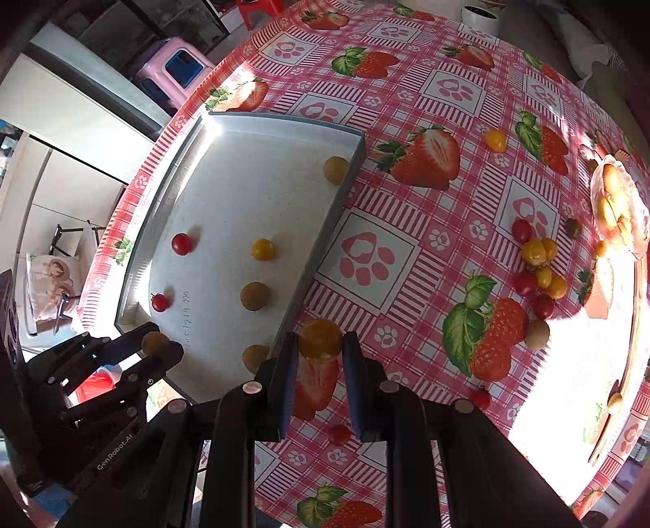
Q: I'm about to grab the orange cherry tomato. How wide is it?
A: 2.1 centimetres
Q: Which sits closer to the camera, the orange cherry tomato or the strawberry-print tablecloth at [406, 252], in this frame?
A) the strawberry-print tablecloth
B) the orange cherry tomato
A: B) the orange cherry tomato
